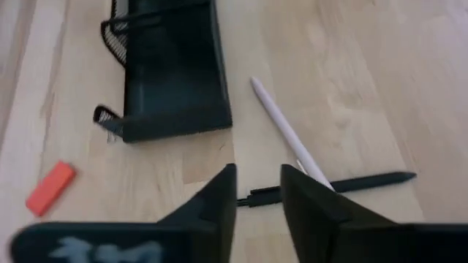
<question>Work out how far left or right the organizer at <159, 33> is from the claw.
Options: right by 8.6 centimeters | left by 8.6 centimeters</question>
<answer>left by 8.6 centimeters</answer>
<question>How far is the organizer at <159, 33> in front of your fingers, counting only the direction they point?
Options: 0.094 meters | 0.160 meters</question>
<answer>0.160 meters</answer>
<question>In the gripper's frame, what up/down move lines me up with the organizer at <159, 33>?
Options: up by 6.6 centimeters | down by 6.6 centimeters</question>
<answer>up by 6.6 centimeters</answer>
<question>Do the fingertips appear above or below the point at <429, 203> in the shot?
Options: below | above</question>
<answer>above</answer>
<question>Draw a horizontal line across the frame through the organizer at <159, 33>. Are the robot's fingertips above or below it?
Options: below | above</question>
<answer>below</answer>
